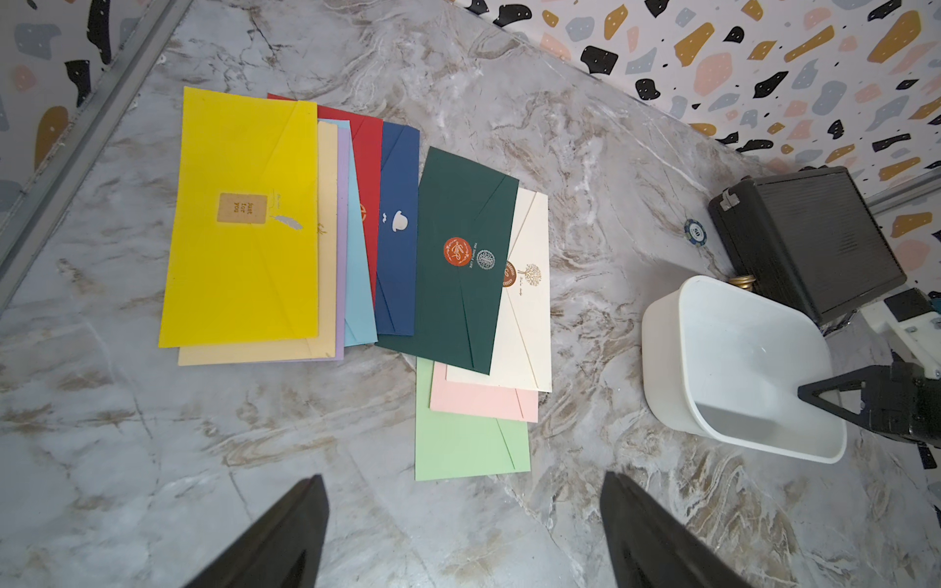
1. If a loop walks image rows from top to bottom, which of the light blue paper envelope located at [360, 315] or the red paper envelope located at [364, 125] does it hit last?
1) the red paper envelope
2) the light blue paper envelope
2) the light blue paper envelope
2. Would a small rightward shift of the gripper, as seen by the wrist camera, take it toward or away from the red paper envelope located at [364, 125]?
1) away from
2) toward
1) away from
